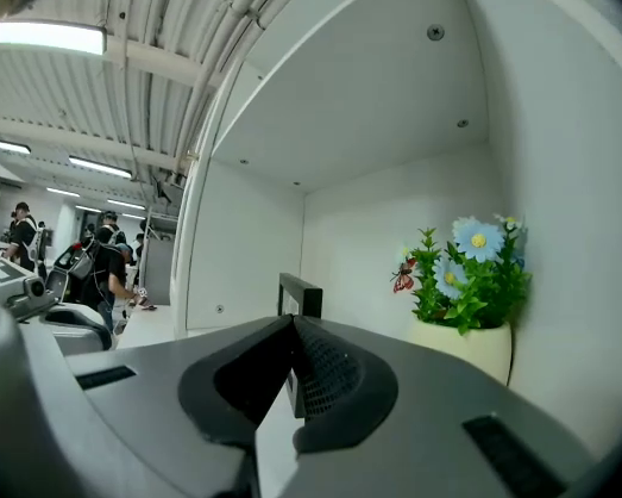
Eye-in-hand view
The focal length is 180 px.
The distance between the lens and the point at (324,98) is 15.7 centimeters.
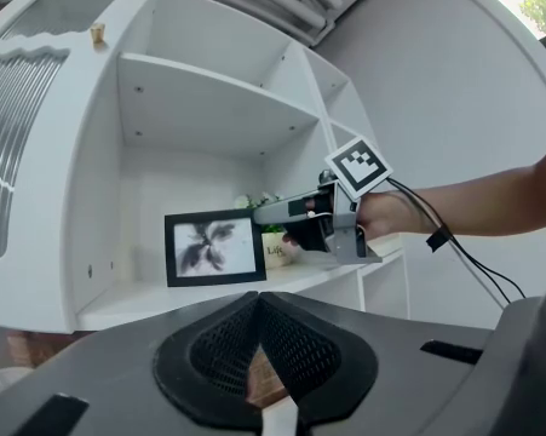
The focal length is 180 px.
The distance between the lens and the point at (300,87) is 41.1 centimeters.
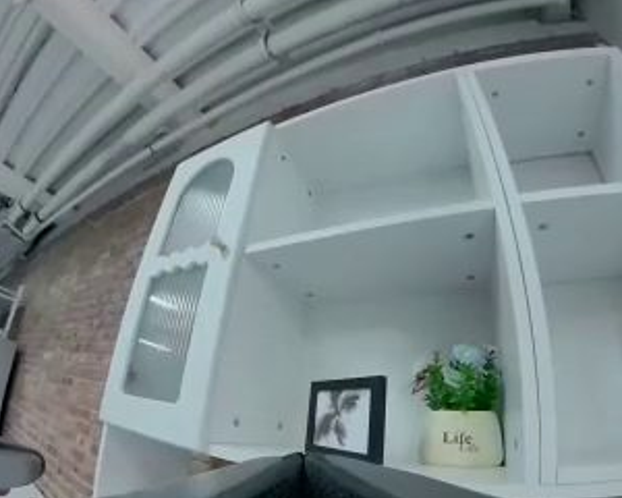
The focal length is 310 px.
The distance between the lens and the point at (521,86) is 50.1 centimeters.
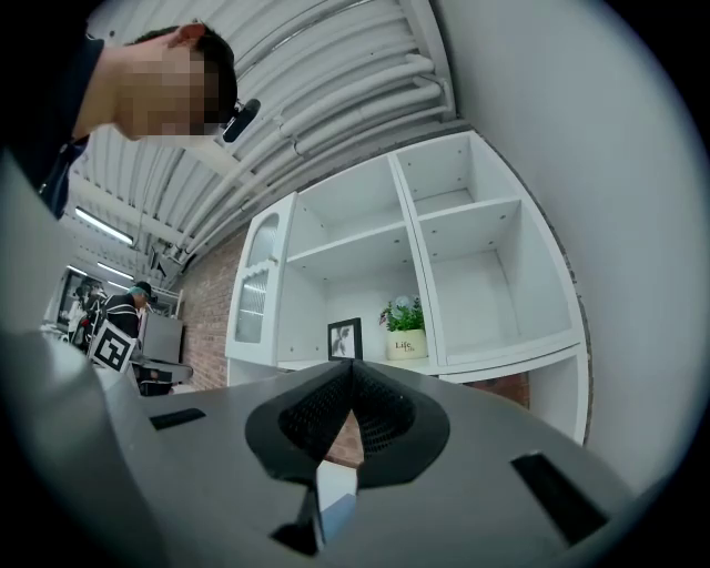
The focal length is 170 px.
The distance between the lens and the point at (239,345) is 49.0 centimeters.
